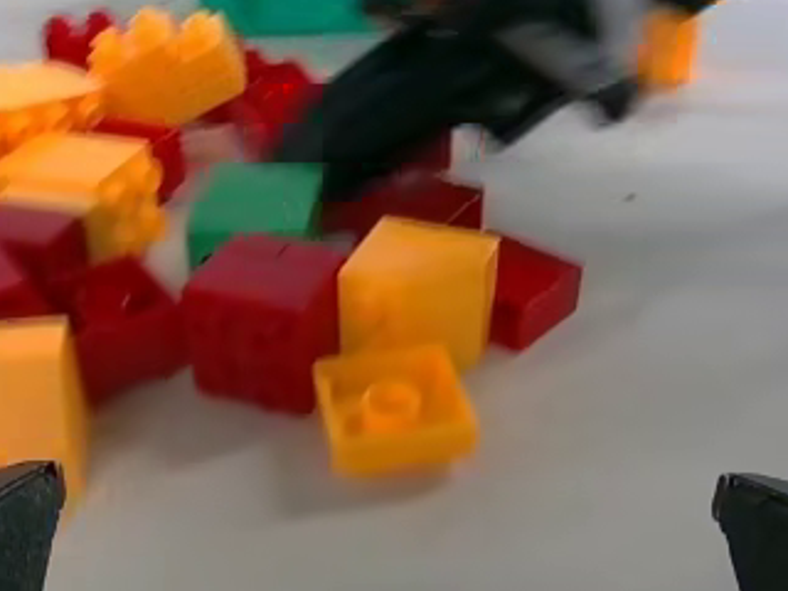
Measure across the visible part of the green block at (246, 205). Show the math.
Real size ≈ 4.1 cm
Endpoints: (188, 221), (321, 185)
Size in the image = √((321 − 188)² + (221 − 185)²) = 138 px
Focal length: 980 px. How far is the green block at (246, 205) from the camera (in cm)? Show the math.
Depth = focal length × real size ÷ size in the image = 980 × 4.1 ÷ 138 = 29.1 cm
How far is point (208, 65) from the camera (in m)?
0.333
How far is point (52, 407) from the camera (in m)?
0.211
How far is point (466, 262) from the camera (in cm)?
23.6
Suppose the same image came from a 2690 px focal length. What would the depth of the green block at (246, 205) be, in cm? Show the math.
Depth = focal length × real size ÷ size in the image = 2690 × 4.1 ÷ 138 = 79.9 cm
